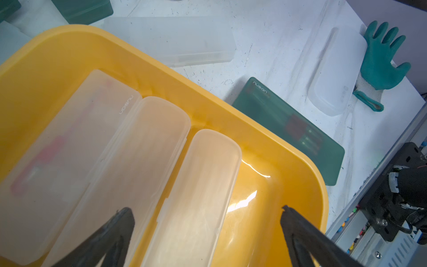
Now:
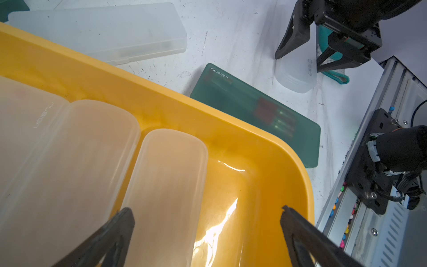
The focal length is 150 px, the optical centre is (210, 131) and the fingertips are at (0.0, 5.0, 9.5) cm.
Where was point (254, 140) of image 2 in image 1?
[282, 151]
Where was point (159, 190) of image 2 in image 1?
[200, 178]
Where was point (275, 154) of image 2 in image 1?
[299, 167]
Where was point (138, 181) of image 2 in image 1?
[185, 168]
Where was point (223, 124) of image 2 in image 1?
[256, 133]
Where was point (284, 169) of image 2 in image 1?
[305, 181]
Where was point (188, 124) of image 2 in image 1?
[228, 128]
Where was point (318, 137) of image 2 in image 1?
[341, 159]
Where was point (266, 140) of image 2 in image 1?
[292, 154]
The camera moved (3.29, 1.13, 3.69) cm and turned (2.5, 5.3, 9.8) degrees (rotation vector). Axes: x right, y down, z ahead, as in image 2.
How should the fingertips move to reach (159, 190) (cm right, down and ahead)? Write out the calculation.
Same point in image 1: (200, 178)
Lens distortion: small
Without the rotation = (200, 178) rotated by (-2.5, -5.3, -9.8) degrees = (195, 188)
Parallax in x = 195 - 159 = 36 px
Pixels from centre = 195 - 210 = -15 px
Depth = (focal length × move right - pixels from centre × move ahead) / parallax = (150 × 3.29 - (-15) × 3.69) / 36 = (493.5 - (-55.35)) / 36 = 548.85 / 36 = 15.2 cm
Right of the camera ≈ -5.2 cm
Down from the camera ≈ 5.6 cm
Offset = (right, down, depth) - fingertips = (-5.2, 5.6, 15.2) - (0.0, 5.0, 9.5) = (-5.2, 0.6, 5.7) cm
Between the fingers? no
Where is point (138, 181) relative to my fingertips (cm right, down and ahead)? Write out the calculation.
Same point in image 1: (185, 168)
Lens distortion: small
Without the rotation = (185, 168) rotated by (-2.5, -5.3, -9.8) degrees = (178, 181)
Parallax in x = 178 - 138 = 40 px
Pixels from centre = 178 - 210 = -32 px
Depth = (focal length × move right - pixels from centre × move ahead) / parallax = (150 × 3.29 - (-32) × 3.69) / 40 = (493.5 - (-118.08)) / 40 = 611.58 / 40 = 15.3 cm
Right of the camera ≈ -7.3 cm
Down from the camera ≈ 4.8 cm
Offset = (right, down, depth) - fingertips = (-7.3, 4.8, 15.3) - (0.0, 5.0, 9.5) = (-7.3, -0.2, 5.8) cm
Between the fingers? no
